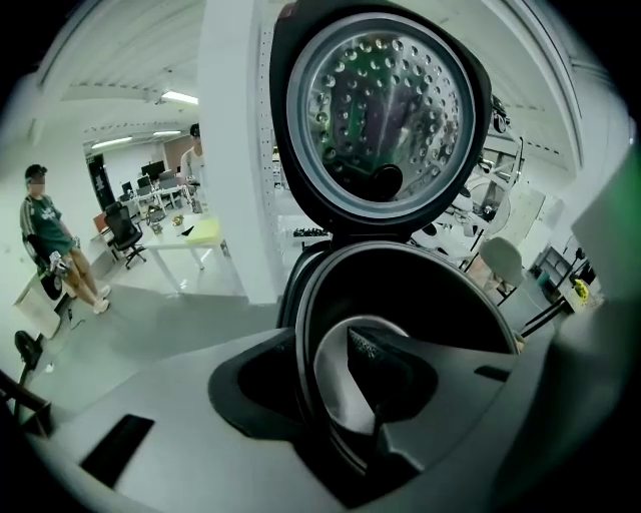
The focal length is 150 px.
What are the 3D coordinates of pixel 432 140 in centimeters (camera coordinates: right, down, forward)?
(13.9, -14.4, 13.5)

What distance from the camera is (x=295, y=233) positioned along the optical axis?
132.7cm

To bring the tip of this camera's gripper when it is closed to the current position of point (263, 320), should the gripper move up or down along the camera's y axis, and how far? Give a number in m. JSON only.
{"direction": "down", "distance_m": 0.433}

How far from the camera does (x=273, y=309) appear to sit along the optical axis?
113.8cm

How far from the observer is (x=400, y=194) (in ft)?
0.610

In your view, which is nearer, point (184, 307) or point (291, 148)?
point (291, 148)

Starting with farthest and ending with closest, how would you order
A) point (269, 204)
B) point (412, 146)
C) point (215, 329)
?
1. point (215, 329)
2. point (269, 204)
3. point (412, 146)

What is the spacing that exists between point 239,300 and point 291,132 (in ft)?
4.375

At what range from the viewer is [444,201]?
0.181 m

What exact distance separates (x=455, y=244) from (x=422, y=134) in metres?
1.832

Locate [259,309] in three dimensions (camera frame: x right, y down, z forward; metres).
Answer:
(-0.481, 0.421, 1.131)

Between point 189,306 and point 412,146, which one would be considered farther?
point 189,306

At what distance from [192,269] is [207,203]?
0.990 meters

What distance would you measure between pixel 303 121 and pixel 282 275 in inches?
44.39

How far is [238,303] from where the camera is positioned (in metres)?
1.153

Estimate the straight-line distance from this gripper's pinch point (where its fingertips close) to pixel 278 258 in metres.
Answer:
0.981

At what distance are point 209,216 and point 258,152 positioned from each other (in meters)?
0.958

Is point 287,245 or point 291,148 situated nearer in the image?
point 291,148

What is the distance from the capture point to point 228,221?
691mm

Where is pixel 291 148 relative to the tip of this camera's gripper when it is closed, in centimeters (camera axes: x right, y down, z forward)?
(-3.4, -15.4, 1.3)

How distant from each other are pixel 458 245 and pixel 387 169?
186.7 cm

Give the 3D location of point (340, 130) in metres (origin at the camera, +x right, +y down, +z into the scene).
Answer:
(0.020, -0.128, 0.127)

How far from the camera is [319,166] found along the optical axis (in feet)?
0.479

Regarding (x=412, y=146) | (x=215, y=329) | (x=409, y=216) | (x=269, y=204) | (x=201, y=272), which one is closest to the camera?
(x=412, y=146)

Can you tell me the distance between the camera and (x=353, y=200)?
0.178m

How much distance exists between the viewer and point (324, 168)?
0.149m

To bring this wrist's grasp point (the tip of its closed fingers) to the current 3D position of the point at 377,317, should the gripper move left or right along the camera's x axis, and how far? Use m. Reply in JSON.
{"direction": "right", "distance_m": 0.061}
